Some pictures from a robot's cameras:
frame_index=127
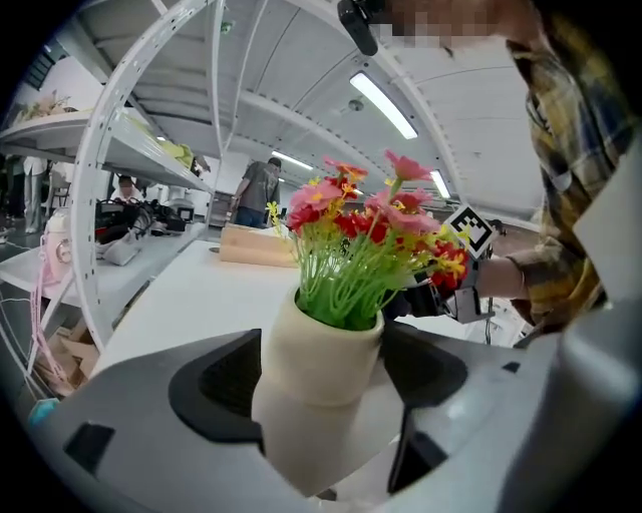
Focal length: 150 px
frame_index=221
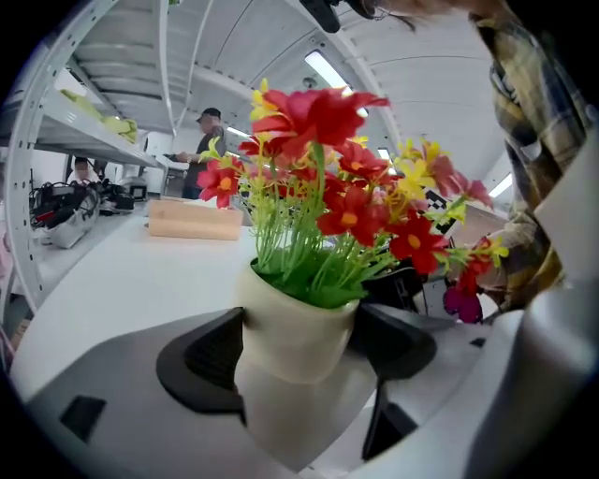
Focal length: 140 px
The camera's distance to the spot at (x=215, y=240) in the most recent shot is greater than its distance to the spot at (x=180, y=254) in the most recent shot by eleven centimetres.
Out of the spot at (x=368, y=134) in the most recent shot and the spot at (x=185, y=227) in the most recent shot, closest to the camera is the spot at (x=185, y=227) in the most recent shot.
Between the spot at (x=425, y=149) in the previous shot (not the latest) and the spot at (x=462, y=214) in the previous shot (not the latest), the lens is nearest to the spot at (x=462, y=214) in the previous shot (not the latest).
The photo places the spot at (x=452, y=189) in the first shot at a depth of three hundred five centimetres.
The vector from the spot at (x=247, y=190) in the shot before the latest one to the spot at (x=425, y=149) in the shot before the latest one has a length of three hundred thirteen centimetres.
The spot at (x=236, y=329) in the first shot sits sixteen centimetres from the camera.
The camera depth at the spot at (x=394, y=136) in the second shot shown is one hundred ninety-eight centimetres.
